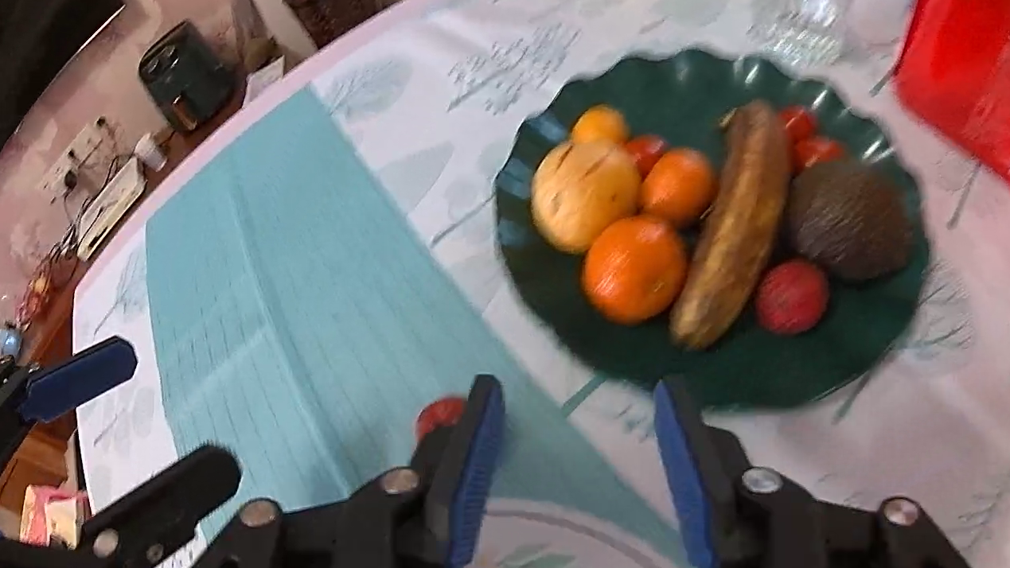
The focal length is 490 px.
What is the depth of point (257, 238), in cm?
30.5
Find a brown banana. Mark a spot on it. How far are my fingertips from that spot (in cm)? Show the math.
Where the fingertips would meet: pixel (582, 395), depth ≈ 12.9 cm
Brown banana: pixel (736, 223), depth ≈ 20.4 cm
Ahead = object depth - fingertip depth = 20.4 - 12.9 = 7.5 cm
Right of the fingertips ≈ 6.8 cm
Down from the fingertips ≈ -5.3 cm
Straight-line distance = √(ahead² + right² + down²) = √(7.5² + 6.8² + (-5.3)²) = 11.4 cm
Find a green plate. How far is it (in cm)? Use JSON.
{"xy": [879, 351], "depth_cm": 18.8}
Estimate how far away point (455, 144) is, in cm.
32.1
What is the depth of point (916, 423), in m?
0.189
